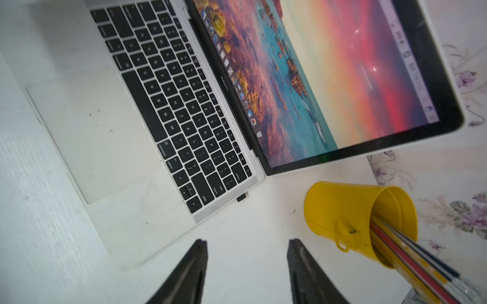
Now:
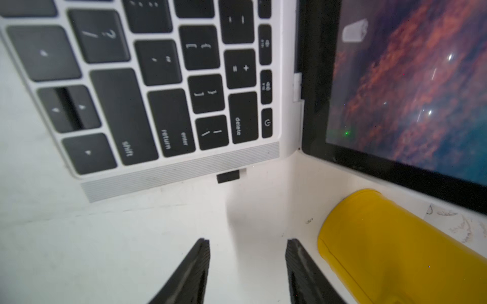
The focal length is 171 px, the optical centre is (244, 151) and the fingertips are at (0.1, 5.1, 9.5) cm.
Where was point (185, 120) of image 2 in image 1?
[219, 181]
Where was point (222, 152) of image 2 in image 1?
[235, 188]
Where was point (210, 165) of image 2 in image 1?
[233, 195]
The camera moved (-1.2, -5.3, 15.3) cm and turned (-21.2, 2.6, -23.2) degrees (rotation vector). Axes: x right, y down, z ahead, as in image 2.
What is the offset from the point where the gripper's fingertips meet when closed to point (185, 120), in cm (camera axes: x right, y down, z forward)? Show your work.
Same point in image 1: (219, 181)
Lens distortion: small
With the camera's turn undone = (219, 181) rotated by (21.2, -2.6, 23.2) degrees = (214, 104)
Parallax in x = 214 − 185 = 29 px
Pixels from centre = 214 − 244 = -30 px
Depth = (focal length × move right − pixels from centre × move ahead) / parallax = (171 × (-1.2) − (-30) × 15.3) / 29 = (-205.2 − (-459)) / 29 = 253.8 / 29 = 8.8 cm
Right of the camera = (x − centre x) × depth / focal length = (185 − 244) × 8.8 / 171 = -3.0 cm
Down from the camera = (y − centre y) × depth / focal length = (120 − 151) × 8.8 / 171 = -1.6 cm
From the fingertips = (right, down, depth) − fingertips = (-3.0, -1.6, 8.8) − (0.1, 5.1, 9.5) = (-3.1, -6.7, -0.7) cm
Between the fingers? no
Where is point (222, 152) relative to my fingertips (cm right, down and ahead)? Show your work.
Same point in image 1: (235, 188)
Lens distortion: small, but non-square pixels can throw off triangulation
Estimated depth ≈ 10.1 cm
Right of the camera = (x − centre x) × depth / focal length = (222 − 244) × 10.1 / 171 = -1.3 cm
Down from the camera = (y − centre y) × depth / focal length = (152 − 151) × 10.1 / 171 = 0.1 cm
From the fingertips = (right, down, depth) − fingertips = (-1.3, 0.1, 10.1) − (0.1, 5.1, 9.5) = (-1.4, -5.0, 0.6) cm
Between the fingers? no
